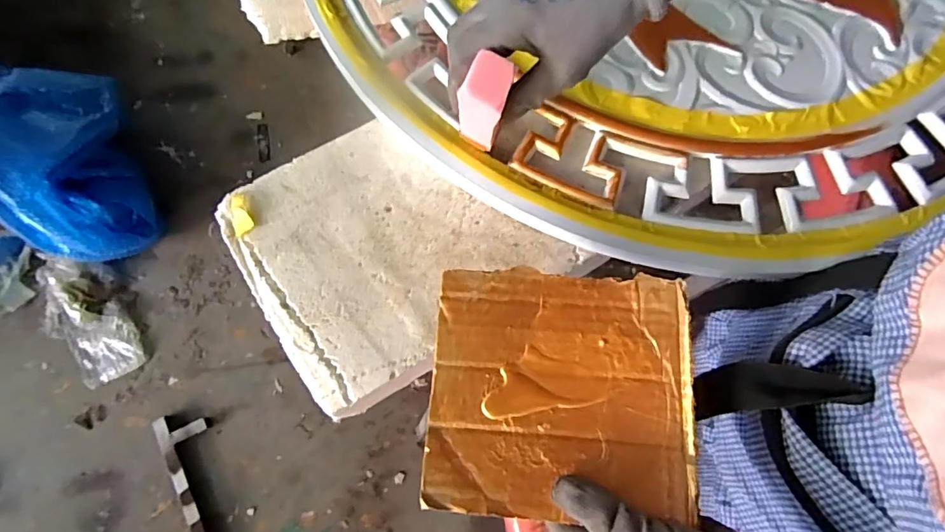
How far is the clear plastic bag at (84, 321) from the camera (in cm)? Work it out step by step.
Edges: (42, 253), (105, 384)
Physical size ≈ 35.2 cm
Size in pixels = √((105 − 42)² + (384 − 253)²) = 145 px
Focal length ≈ 500 px
Depth = focal length × physical size / size in pixels = 500 × 35.2 / 145 = 121.4 cm
